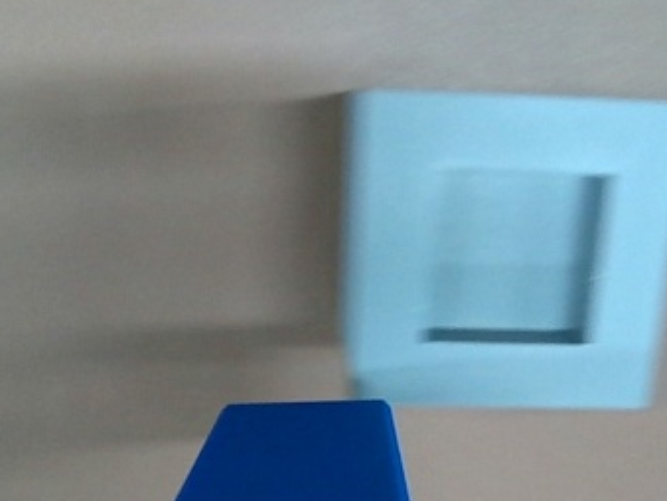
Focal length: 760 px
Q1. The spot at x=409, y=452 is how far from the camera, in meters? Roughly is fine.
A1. 0.31

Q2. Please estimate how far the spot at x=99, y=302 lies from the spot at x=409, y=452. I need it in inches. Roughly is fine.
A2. 5

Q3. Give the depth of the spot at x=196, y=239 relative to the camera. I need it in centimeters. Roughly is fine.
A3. 29

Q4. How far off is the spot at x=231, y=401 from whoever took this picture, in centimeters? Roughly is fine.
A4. 30

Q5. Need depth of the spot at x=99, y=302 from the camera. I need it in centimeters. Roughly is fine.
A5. 29

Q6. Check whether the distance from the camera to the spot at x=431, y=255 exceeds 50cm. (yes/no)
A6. no

